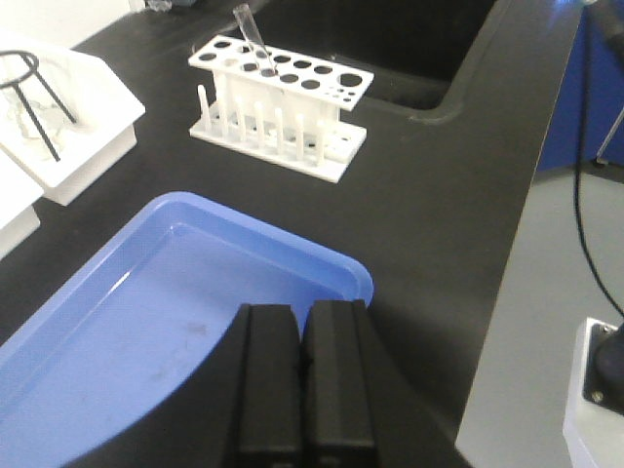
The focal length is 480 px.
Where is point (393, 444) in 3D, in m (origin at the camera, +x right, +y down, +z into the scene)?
(0.013, 0.034, 0.072)

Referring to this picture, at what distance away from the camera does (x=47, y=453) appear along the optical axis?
0.390 m

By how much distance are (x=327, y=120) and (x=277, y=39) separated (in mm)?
485

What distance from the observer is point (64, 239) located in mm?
534

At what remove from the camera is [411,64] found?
1.081 metres

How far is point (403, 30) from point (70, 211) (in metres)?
0.794

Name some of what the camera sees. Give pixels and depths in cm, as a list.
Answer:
- shallow blue plastic tray (146, 313): 47.0 cm
- small white holed rack (282, 97): 57.1 cm

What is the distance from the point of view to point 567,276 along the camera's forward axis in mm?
1442

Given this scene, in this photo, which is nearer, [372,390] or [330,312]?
[372,390]

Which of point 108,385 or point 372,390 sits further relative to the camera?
point 108,385

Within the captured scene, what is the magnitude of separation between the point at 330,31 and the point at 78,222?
79.5 cm

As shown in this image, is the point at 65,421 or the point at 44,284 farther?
the point at 44,284

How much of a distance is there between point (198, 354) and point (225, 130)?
0.992 feet

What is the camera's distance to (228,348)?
0.099 meters

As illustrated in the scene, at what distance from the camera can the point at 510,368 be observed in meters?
1.263

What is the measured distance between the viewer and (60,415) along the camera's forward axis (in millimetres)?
410

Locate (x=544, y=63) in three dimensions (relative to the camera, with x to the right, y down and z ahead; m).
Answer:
(0.369, -0.234, 0.739)

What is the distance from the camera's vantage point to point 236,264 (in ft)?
1.657
